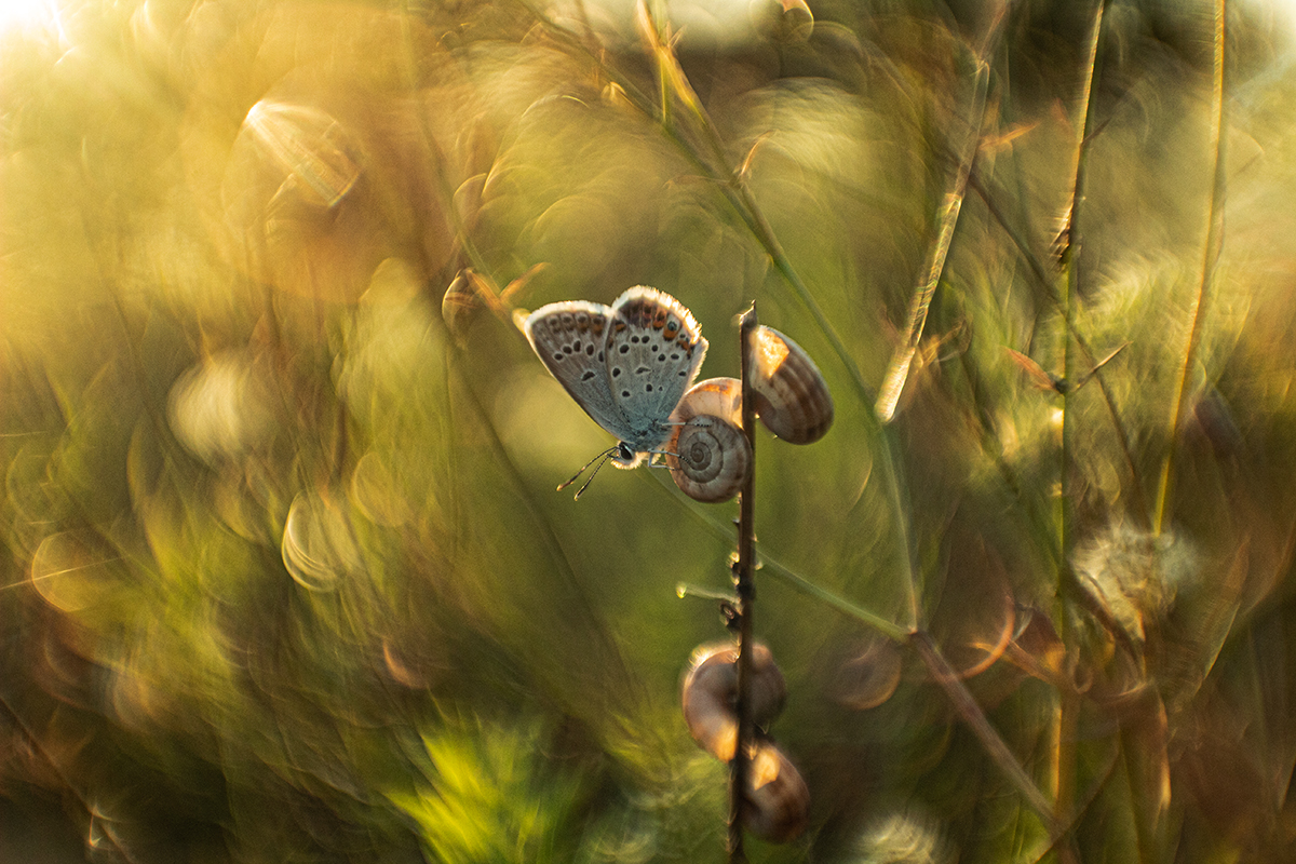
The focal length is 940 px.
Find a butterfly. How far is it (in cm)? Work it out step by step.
Pixel: (621, 365)
Opposite edges: (582, 300), (665, 441)
Size in pixels = √((665 − 582)² + (441 − 300)²) = 164 px
True size ≈ 1.6 cm
Distance from the camera = focal length × true size ÷ size in pixels = 940 × 1.6 ÷ 164 = 9.2 cm
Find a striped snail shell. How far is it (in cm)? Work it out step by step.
Pixel: (788, 388)
Opposite edges: (758, 326), (812, 442)
Size in pixels = √((812 − 758)² + (442 − 326)²) = 128 px
True size ≈ 1.0 cm
Distance from the camera = focal length × true size ÷ size in pixels = 940 × 1.0 ÷ 128 = 7.3 cm
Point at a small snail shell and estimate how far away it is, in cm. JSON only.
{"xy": [724, 694], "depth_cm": 7.6}
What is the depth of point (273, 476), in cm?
12.2
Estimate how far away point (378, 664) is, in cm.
11.5
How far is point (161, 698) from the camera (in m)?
0.127
